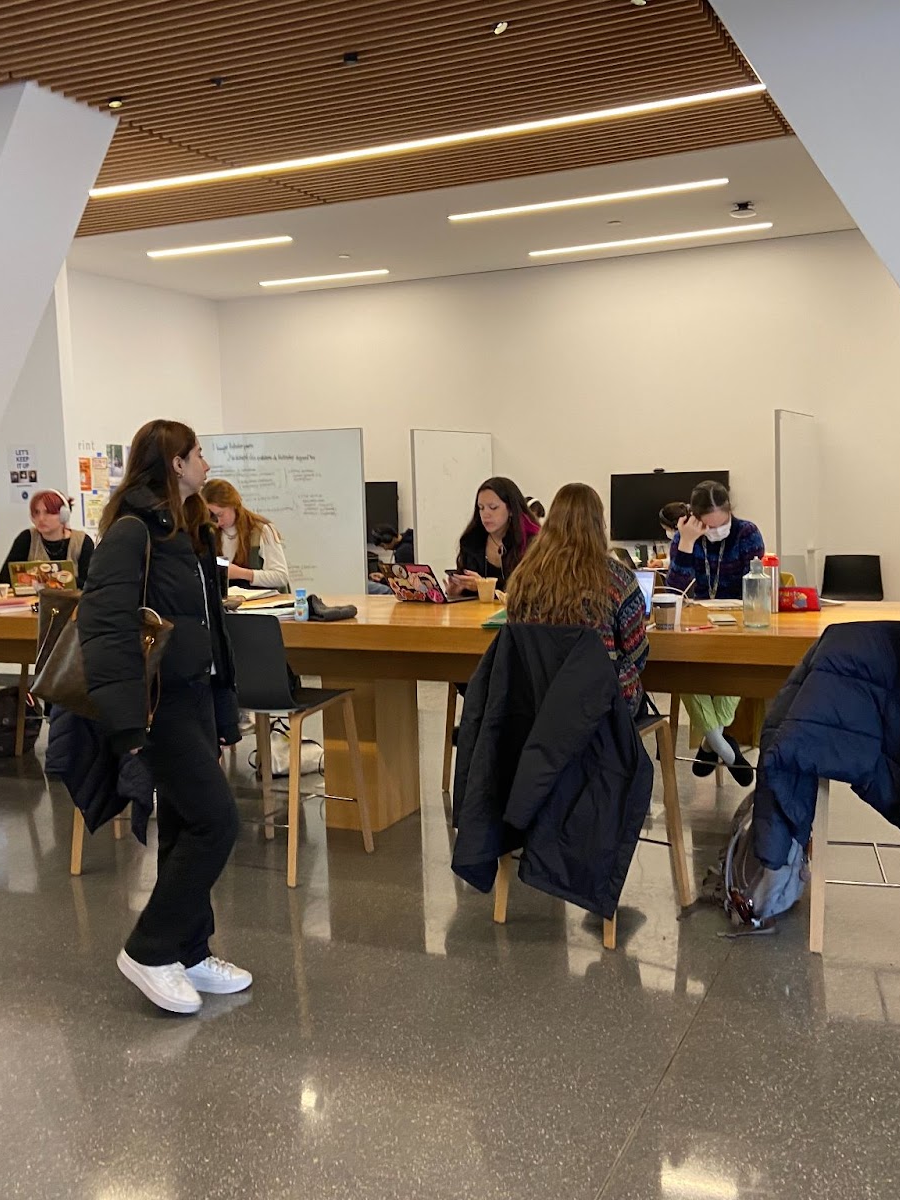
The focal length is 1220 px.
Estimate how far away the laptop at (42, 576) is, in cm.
578.5
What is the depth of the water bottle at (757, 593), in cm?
405.5
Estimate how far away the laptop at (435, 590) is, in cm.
500.0
